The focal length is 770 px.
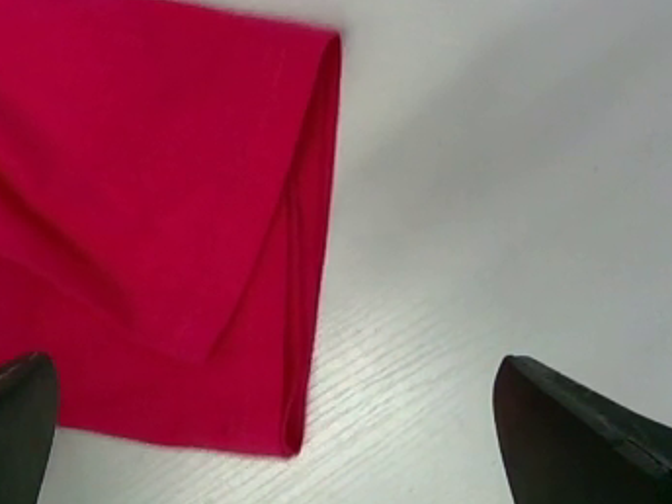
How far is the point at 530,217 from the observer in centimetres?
29.6

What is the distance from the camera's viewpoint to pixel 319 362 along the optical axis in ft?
1.03

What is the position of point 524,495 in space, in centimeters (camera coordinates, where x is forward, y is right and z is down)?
(13.1, 3.1, 4.1)

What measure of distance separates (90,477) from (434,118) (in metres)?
0.21

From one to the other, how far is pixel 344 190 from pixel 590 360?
11.7 cm

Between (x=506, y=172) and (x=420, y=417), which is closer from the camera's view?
(x=506, y=172)

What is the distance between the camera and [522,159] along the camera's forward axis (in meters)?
0.29

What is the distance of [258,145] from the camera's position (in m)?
0.29

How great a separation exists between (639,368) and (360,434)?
0.369 ft

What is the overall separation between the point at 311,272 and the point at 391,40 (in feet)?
0.30

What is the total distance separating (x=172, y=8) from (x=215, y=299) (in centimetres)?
11.3

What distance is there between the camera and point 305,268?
0.30 meters

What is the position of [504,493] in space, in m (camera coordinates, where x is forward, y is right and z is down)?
(0.321, 0.069, 0.099)

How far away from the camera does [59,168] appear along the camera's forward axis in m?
0.30

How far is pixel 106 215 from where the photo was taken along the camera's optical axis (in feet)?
0.99

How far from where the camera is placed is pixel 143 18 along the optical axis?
287mm

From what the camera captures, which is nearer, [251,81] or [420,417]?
[251,81]

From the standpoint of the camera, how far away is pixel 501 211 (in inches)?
11.67

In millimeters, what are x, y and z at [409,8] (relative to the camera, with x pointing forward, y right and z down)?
(283, 26, -88)

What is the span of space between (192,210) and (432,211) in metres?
0.09
